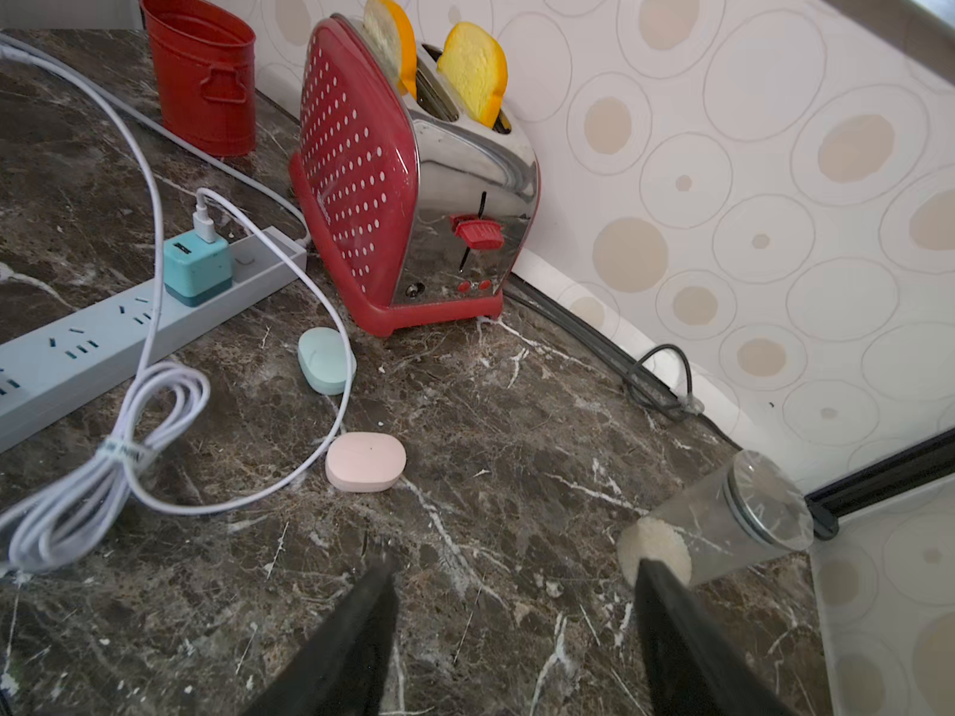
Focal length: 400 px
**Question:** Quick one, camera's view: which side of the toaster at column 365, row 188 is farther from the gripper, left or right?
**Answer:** left

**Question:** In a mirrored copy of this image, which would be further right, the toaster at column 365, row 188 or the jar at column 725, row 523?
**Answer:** the toaster

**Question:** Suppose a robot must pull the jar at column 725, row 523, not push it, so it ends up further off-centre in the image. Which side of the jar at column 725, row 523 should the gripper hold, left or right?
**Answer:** right

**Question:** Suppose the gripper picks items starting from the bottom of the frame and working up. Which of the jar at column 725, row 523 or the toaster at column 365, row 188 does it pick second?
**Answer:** the toaster

